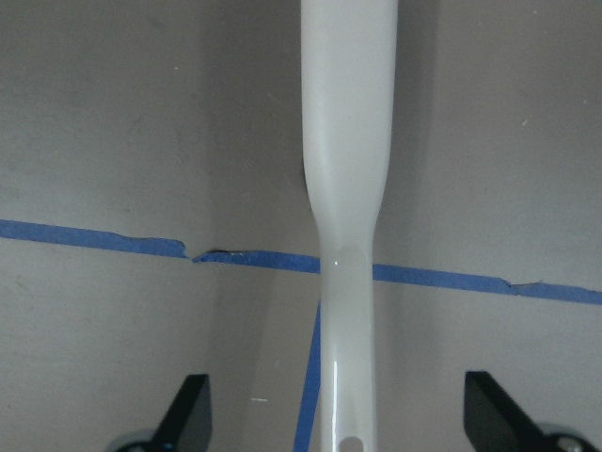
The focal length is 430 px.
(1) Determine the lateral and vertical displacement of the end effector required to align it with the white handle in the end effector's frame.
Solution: Move 0.006 meters right and 0.134 meters up to align with the white handle.
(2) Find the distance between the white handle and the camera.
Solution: Estimated at 0.176 meters.
